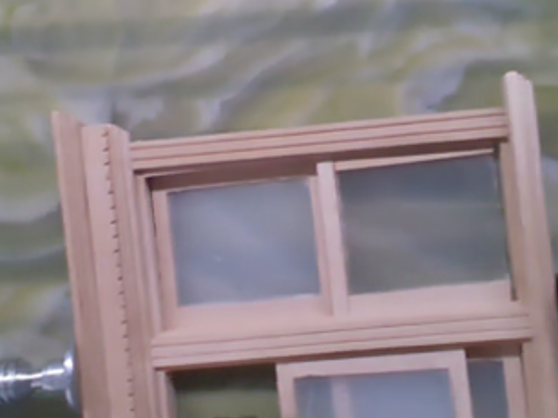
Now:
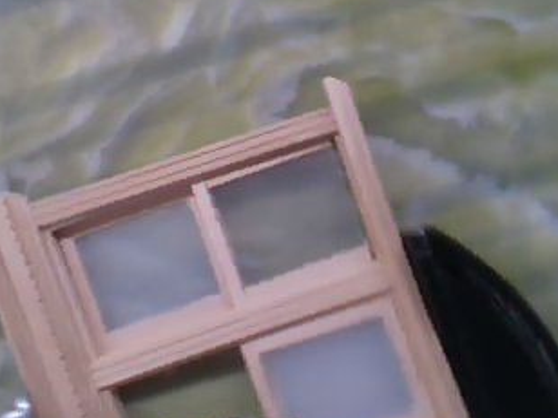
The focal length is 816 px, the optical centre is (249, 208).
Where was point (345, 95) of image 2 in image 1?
[526, 96]
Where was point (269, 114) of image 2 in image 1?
[421, 104]
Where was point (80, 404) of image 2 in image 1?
[130, 379]
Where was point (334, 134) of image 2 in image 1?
[501, 140]
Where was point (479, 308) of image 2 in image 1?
out of view
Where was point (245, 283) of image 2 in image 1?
[352, 289]
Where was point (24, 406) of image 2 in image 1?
[68, 364]
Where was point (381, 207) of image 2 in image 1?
[540, 239]
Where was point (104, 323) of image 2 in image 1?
[178, 294]
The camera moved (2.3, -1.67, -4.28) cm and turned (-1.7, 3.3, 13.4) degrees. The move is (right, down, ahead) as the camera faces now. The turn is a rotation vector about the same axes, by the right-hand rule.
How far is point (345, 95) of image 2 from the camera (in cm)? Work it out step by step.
Match in image 1: (526, 96)
Lens distortion: small
Corrected for the turn = (526, 96) rotated by (1.7, -3.3, -13.4) degrees = (441, 18)
Parallax in x = 441 − 345 = 96 px
Pixels from centre = 441 − 249 = 192 px
Depth = (focal length × move right − pixels from centre × move ahead) ÷ parallax = (816 × 2.3 − 192 × (-4.28)) ÷ 96 = (1876.8 − (-821.76)) ÷ 96 = 2698.56 ÷ 96 = 28.1 cm
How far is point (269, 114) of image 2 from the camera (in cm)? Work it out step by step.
Match in image 1: (421, 104)
Lens distortion: small
Corrected for the turn = (421, 104) rotated by (1.7, -3.3, -13.4) degrees = (342, 49)
Parallax in x = 342 − 269 = 73 px
Pixels from centre = 342 − 249 = 93 px
Depth = (focal length × move right − pixels from centre × move ahead) ÷ parallax = (816 × 2.3 − 93 × (-4.28)) ÷ 73 = (1876.8 − (-398.04)) ÷ 73 = 2274.84 ÷ 73 = 31.2 cm
